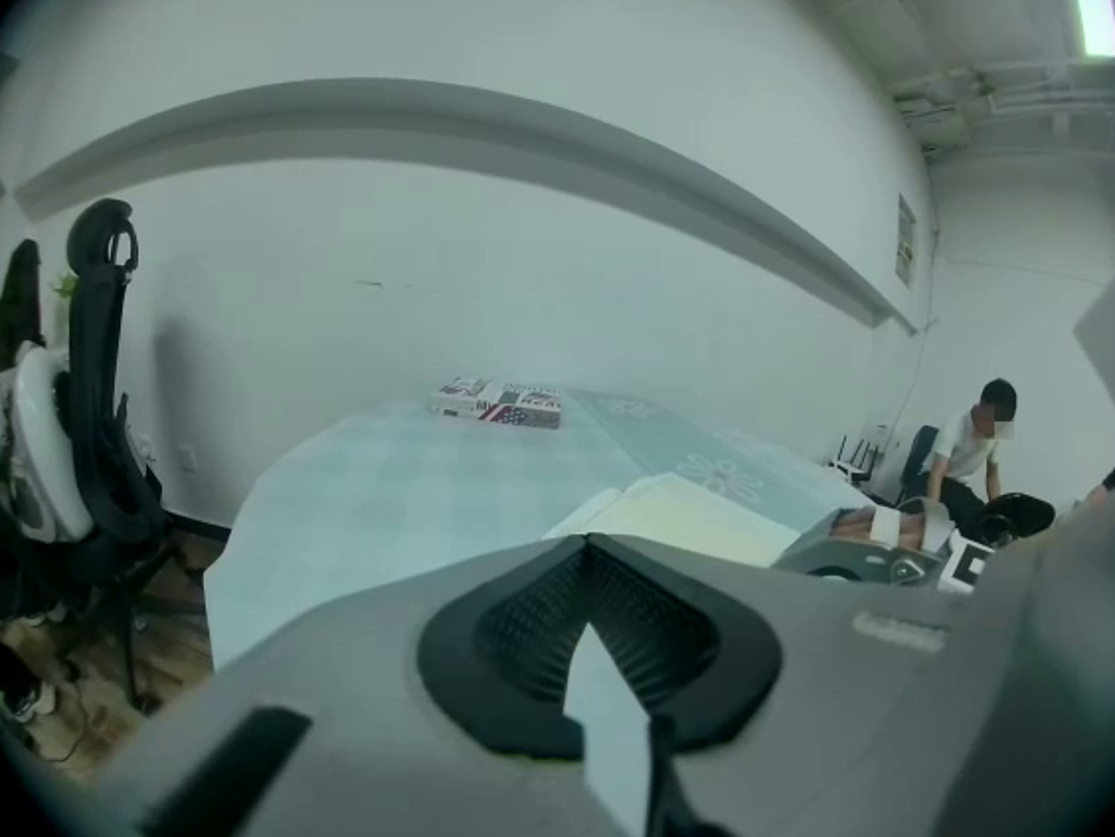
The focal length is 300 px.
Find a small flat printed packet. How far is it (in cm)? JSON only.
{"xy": [499, 402], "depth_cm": 57.3}
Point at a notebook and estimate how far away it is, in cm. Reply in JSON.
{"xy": [698, 509], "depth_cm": 36.9}
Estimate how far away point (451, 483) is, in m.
0.35
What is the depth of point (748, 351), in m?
1.12
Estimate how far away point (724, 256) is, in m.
0.98
